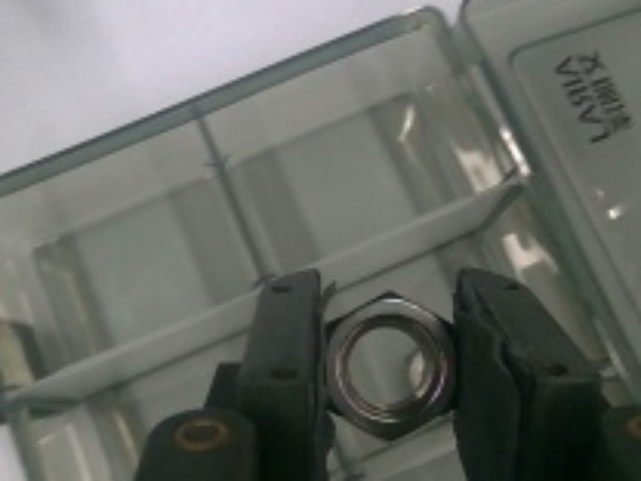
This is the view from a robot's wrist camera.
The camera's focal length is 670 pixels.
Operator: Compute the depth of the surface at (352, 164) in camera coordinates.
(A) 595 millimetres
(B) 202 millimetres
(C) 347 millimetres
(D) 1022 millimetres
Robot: (B)
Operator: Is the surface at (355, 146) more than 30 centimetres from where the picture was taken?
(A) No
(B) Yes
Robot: (A)
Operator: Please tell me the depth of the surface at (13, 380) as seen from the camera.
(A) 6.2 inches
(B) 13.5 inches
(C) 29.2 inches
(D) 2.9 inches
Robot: (A)
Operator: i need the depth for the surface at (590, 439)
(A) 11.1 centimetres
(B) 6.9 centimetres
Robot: (B)
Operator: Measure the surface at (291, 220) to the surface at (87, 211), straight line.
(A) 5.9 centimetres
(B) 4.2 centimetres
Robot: (A)
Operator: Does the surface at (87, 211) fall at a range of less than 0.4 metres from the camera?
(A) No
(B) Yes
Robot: (B)
